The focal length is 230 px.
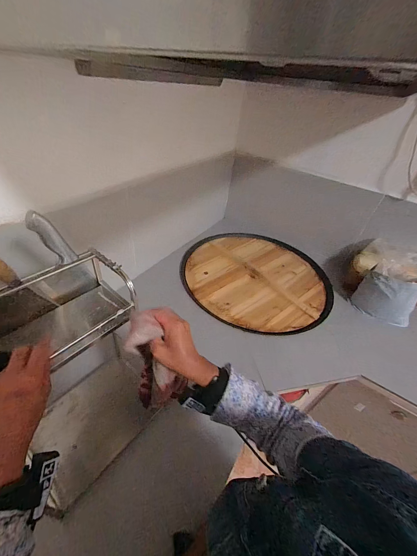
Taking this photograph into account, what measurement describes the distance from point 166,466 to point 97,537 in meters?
0.177

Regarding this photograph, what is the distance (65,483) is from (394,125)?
1.532 m

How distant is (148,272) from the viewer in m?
1.056

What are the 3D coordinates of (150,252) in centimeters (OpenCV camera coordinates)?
(-25.5, -11.3, 102.5)

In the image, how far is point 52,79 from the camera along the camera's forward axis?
54.7 cm

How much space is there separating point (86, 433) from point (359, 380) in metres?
0.899

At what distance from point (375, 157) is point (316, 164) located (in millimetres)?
326

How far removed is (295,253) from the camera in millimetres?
1313

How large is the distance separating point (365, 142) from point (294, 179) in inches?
17.36

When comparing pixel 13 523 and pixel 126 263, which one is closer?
pixel 13 523

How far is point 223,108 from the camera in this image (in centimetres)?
119.8

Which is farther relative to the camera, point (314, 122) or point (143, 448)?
point (314, 122)

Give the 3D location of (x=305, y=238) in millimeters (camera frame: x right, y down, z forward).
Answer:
(645, -262, 1568)

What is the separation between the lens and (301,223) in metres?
1.573

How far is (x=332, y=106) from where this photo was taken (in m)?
1.122

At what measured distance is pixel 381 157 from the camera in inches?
40.12

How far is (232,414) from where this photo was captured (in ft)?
1.285

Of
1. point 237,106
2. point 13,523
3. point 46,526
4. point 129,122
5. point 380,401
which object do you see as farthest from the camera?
point 237,106

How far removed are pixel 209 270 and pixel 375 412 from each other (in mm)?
866

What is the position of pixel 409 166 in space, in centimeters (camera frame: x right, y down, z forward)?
(78.9, -43.8, 92.0)

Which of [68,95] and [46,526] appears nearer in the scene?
[46,526]

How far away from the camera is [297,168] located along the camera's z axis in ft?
4.657

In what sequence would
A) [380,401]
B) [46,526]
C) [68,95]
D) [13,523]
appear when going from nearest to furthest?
1. [13,523]
2. [46,526]
3. [68,95]
4. [380,401]
